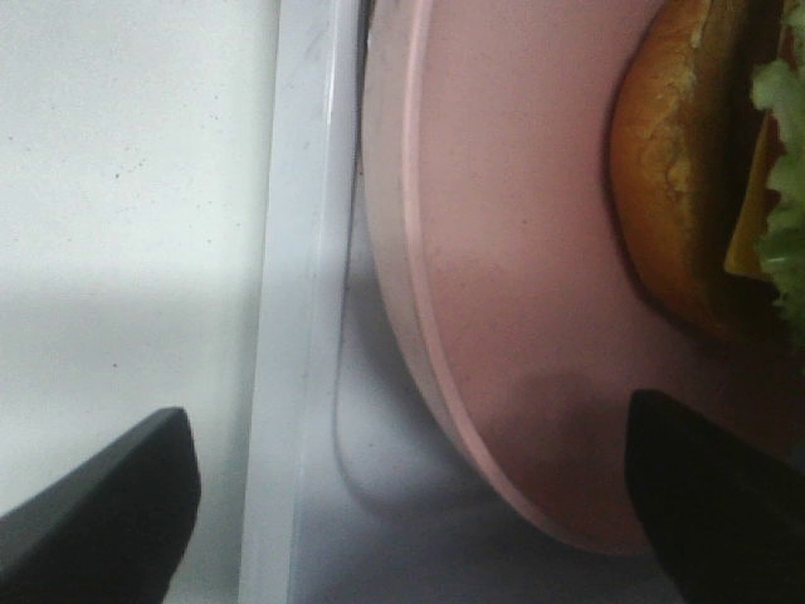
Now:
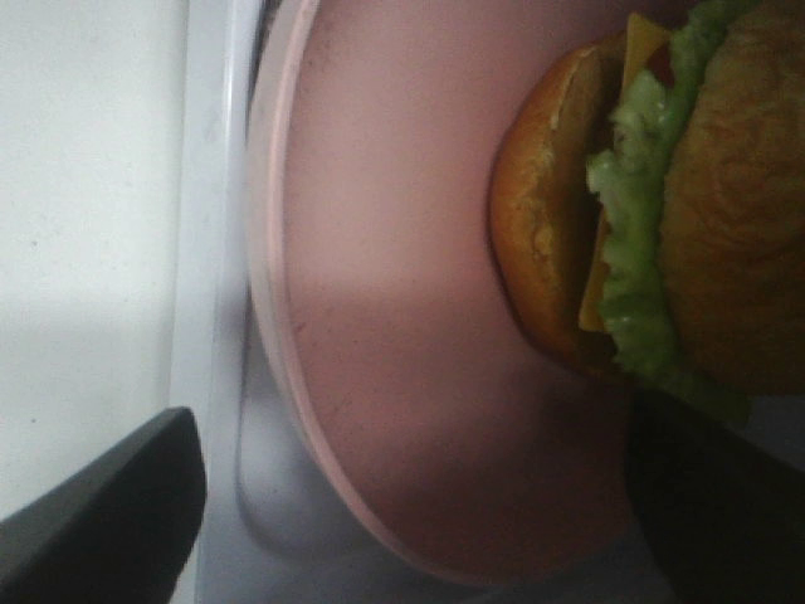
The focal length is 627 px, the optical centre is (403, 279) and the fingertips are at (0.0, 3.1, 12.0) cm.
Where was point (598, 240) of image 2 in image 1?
[754, 170]
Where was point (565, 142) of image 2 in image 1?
[707, 65]
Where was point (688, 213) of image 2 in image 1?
out of view
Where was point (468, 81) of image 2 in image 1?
out of view
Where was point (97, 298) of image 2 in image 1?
[181, 239]
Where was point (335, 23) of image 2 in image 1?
out of view
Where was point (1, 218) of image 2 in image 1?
[85, 147]
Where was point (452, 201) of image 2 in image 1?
[573, 134]
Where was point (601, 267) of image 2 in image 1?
[762, 198]
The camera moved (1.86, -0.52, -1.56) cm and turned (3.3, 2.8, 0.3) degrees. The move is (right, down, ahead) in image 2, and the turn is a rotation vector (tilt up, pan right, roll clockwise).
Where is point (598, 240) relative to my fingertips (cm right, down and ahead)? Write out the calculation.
In image 1: (754, 170)
Lens distortion: small
Corrected for the turn = (754, 170) rotated by (-3.3, -2.8, -0.3) degrees = (712, 207)
Shift in x = 712 − 598 = 114 px
Pixels from centre = 712 − 403 = 309 px
Depth = (focal length × move right − pixels from centre × move ahead) ÷ shift = (627 × 1.86 − 309 × (-1.56)) ÷ 114 = (1166.22 − (-482.04)) ÷ 114 = 1648.26 ÷ 114 = 14.5 cm
Right of the camera = (x − centre x) × depth ÷ focal length = (598 − 403) × 14.5 ÷ 627 = 4.5 cm
Down from the camera = (y − centre y) × depth ÷ focal length = (240 − 279) × 14.5 ÷ 627 = -0.9 cm
From the fingertips = (right, down, depth) − fingertips = (4.5, -0.9, 14.5) − (0.0, 3.1, 12.0) = (4.5, -4.0, 2.5) cm
Would the fingertips close on that exact spot? no
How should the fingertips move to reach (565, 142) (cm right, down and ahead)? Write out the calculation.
In image 1: (707, 65)
Lens distortion: small
Corrected for the turn = (707, 65) rotated by (-3.3, -2.8, -0.3) degrees = (664, 107)
Shift in x = 664 − 565 = 99 px
Pixels from centre = 664 − 403 = 261 px
Depth = (focal length × move right − pixels from centre × move ahead) ÷ shift = (627 × 1.86 − 261 × (-1.56)) ÷ 99 = (1166.22 − (-407.16)) ÷ 99 = 1573.38 ÷ 99 = 15.9 cm
Right of the camera = (x − centre x) × depth ÷ focal length = (565 − 403) × 15.9 ÷ 627 = 4.1 cm
Down from the camera = (y − centre y) × depth ÷ focal length = (142 − 279) × 15.9 ÷ 627 = -3.5 cm
From the fingertips = (right, down, depth) − fingertips = (4.1, -3.5, 15.9) − (0.0, 3.1, 12.0) = (4.1, -6.6, 3.9) cm
Would the fingertips close on that exact spot? no
